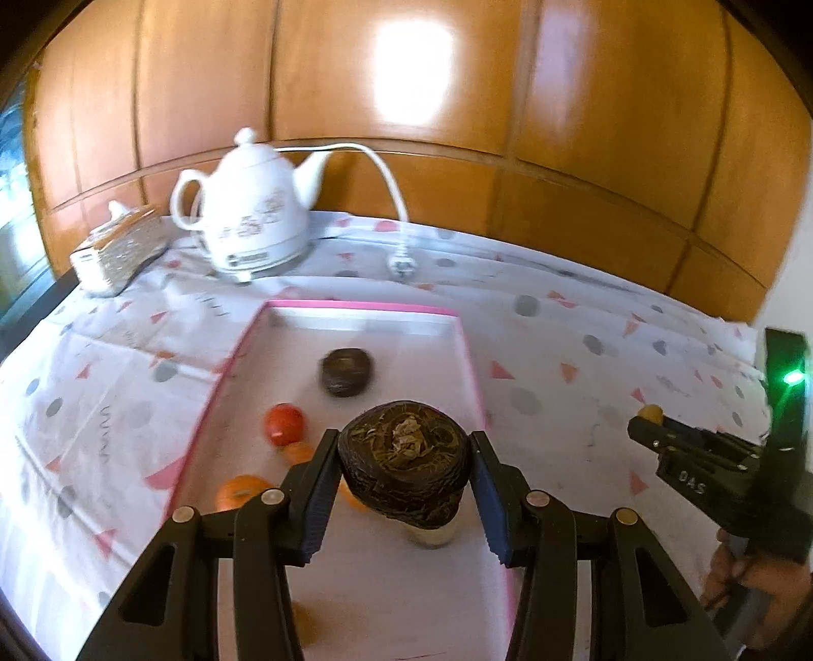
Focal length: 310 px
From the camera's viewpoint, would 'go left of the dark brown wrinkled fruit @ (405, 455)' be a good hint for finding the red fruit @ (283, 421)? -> yes
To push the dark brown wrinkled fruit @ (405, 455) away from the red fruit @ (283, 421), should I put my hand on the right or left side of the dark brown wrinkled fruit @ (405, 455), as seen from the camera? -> left
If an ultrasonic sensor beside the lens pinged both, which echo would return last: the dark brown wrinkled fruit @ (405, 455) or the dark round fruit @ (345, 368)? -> the dark round fruit
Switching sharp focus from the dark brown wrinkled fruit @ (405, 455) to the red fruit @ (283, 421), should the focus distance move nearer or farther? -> farther
